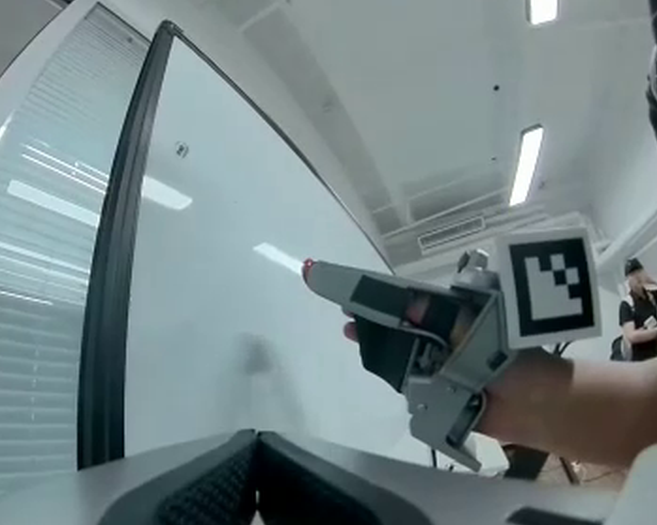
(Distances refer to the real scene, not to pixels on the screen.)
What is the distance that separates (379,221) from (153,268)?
4.062 metres

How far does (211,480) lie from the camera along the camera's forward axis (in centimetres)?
6.2

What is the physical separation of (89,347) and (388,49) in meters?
2.694

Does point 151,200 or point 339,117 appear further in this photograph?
point 339,117

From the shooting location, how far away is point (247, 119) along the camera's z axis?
1.242 ft

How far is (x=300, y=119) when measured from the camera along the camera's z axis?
7.756 feet

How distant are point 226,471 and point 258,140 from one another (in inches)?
15.98

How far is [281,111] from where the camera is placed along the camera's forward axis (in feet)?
6.437

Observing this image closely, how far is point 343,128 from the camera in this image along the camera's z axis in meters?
2.690

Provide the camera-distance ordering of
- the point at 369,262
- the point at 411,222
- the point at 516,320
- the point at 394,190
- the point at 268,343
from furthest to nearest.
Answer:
the point at 411,222
the point at 394,190
the point at 369,262
the point at 268,343
the point at 516,320

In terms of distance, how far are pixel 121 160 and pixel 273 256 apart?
18.4cm

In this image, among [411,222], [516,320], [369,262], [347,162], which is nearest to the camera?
[516,320]

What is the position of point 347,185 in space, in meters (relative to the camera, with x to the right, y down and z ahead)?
(0.225, -0.868, 3.236)

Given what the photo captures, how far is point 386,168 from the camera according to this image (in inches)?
127.89

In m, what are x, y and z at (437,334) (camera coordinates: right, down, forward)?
(0.073, 0.045, 0.185)

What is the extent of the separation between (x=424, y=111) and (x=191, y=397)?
3118 millimetres

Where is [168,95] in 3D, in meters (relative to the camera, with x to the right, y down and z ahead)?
(-0.144, -0.168, 0.227)

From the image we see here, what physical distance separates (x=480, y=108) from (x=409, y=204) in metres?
1.487

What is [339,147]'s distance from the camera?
9.470 ft

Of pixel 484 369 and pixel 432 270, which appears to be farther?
pixel 432 270

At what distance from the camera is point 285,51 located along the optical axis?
75.83 inches

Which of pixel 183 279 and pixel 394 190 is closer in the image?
pixel 183 279

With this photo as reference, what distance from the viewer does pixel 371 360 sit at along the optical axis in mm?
238
